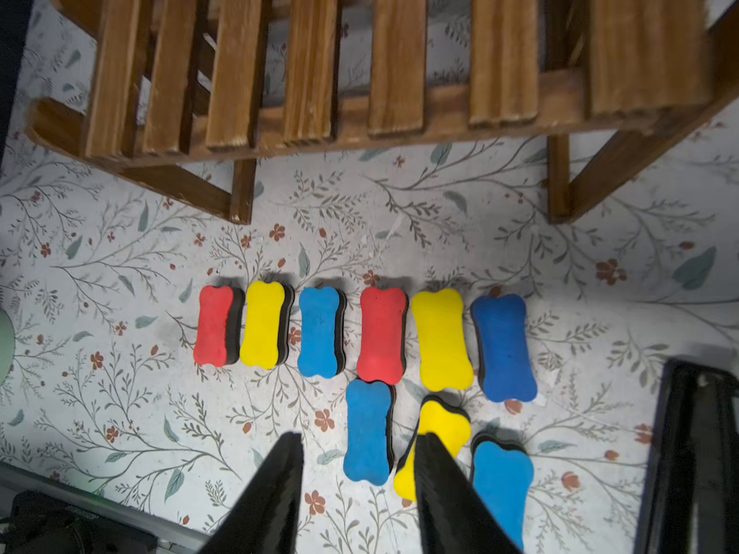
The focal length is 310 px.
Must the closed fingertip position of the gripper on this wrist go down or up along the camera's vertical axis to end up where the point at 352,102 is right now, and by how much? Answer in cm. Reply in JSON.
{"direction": "up", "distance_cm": 12.2}

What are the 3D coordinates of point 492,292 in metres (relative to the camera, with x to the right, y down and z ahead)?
(0.098, 0.011, 0.254)

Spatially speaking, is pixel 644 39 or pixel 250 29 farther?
pixel 250 29

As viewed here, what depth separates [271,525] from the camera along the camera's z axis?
0.066 metres

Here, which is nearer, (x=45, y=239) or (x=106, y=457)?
(x=106, y=457)

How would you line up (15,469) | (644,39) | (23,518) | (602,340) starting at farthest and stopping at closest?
1. (15,469)
2. (23,518)
3. (602,340)
4. (644,39)

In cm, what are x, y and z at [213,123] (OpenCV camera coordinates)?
(-7.8, -7.2, 15.1)

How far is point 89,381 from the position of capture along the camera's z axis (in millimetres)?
349

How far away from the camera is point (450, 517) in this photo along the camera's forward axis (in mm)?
65

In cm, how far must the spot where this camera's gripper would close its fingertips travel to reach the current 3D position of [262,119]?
14.3

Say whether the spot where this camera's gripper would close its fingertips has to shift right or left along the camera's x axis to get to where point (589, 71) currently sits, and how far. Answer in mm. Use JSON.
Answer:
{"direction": "right", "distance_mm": 81}

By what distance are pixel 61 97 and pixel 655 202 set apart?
69.3cm

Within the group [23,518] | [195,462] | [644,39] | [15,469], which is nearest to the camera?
[644,39]

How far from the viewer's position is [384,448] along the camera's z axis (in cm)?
24.1

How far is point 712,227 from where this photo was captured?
224 millimetres

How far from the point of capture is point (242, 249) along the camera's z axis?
317mm

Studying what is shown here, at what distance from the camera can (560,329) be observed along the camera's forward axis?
24.0 cm

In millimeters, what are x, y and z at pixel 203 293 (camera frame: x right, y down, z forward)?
(-162, 15, 298)

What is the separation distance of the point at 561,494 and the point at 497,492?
49mm

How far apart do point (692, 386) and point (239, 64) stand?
1.056 ft

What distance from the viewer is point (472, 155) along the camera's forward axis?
270mm

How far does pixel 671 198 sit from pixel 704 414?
137 millimetres

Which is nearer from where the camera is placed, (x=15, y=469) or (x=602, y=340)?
(x=602, y=340)

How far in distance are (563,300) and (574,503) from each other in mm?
134

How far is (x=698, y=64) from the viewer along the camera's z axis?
0.105 metres

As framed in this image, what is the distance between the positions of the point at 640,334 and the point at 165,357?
42.5 centimetres

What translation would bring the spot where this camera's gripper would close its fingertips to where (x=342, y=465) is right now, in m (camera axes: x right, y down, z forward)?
(-0.020, 0.089, 0.151)
